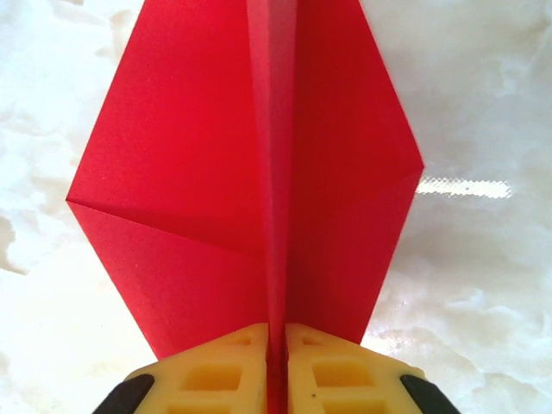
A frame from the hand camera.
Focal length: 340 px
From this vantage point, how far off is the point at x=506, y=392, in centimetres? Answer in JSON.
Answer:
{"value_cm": 12.3}
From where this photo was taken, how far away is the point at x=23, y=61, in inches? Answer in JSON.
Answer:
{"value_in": 5.0}
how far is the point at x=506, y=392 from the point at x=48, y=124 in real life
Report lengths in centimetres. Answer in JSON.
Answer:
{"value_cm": 20.0}
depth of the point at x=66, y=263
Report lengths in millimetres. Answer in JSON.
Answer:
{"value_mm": 140}
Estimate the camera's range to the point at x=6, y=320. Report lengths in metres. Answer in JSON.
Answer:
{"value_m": 0.149}
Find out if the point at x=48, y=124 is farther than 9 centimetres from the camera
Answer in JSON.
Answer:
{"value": true}
